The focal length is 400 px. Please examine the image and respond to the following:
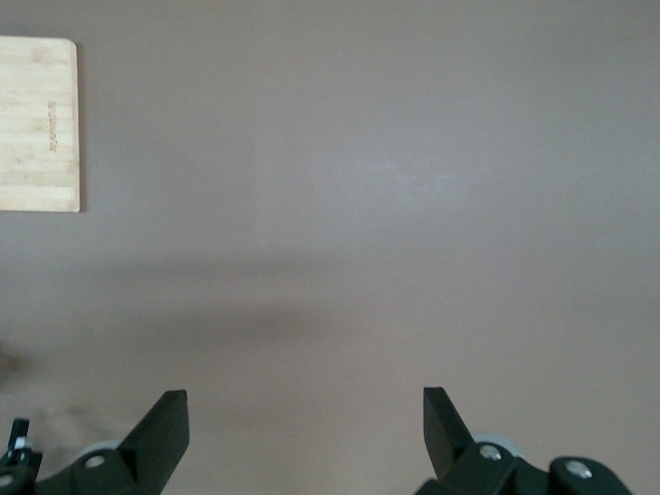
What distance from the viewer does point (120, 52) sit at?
56.2 cm

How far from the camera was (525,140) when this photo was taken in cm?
57.1

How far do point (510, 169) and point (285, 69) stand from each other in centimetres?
35.4

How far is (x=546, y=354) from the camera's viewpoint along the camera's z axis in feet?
1.967

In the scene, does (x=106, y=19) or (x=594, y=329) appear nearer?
(x=106, y=19)

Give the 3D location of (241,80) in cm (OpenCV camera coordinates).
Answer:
(-12.9, -23.9, 56.5)

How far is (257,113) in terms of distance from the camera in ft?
1.867

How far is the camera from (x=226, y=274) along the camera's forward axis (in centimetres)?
59.0

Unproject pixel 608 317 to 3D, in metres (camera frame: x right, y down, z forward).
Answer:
(0.415, 0.102, 0.594)

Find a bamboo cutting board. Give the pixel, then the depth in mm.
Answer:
(36, 124), 558 mm

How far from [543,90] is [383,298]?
0.377m

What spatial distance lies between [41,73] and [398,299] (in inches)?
23.61

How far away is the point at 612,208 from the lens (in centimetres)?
57.9

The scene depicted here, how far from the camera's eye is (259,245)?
23.08 inches

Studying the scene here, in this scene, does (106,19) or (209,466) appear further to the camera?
(209,466)

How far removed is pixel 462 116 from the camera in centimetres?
56.8

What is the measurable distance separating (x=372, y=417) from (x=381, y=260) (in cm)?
24.2
